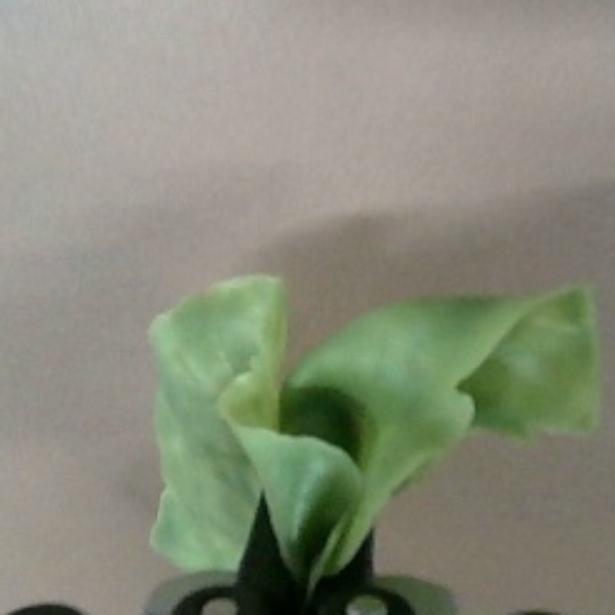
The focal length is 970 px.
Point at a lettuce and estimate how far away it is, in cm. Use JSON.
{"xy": [266, 443], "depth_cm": 13.1}
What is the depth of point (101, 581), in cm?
23.5
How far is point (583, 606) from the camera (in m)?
0.241
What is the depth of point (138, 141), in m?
0.203
